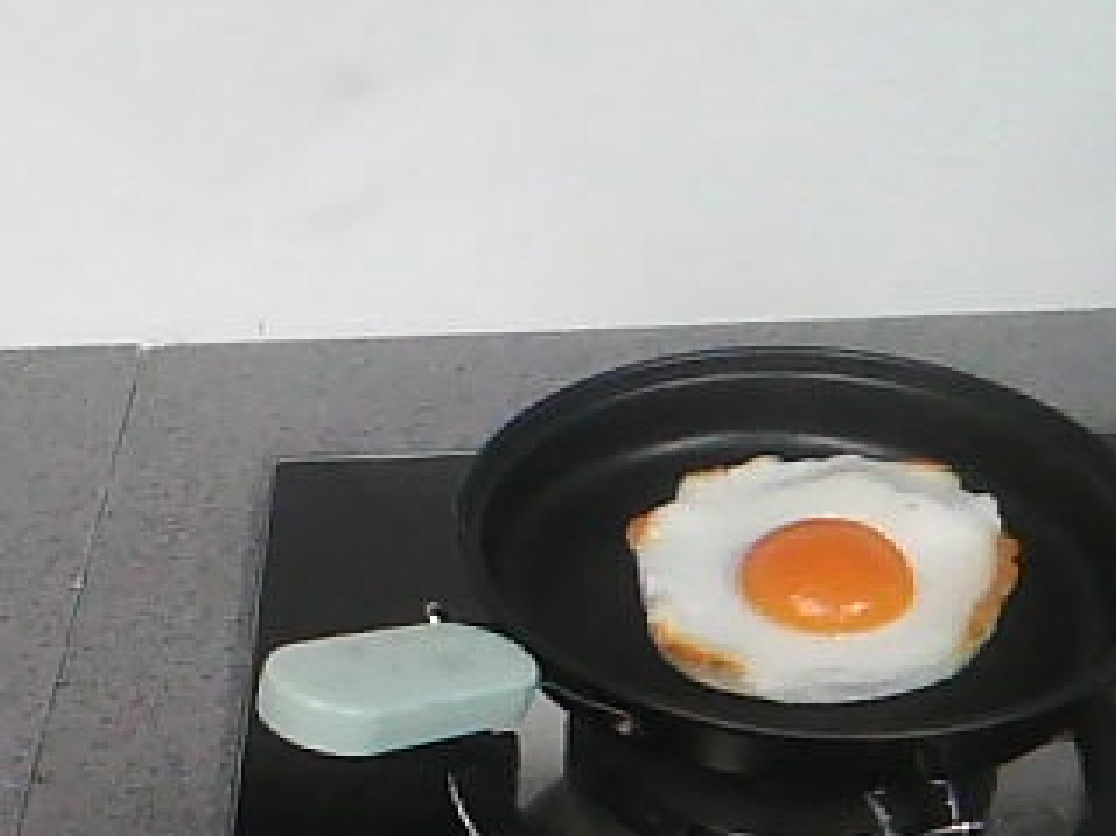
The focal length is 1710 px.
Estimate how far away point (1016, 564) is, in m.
0.417
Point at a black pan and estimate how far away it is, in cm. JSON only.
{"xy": [599, 452], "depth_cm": 46.7}
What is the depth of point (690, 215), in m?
0.662
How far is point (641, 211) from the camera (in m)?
0.662
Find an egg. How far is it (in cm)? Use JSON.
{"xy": [802, 575], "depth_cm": 41.0}
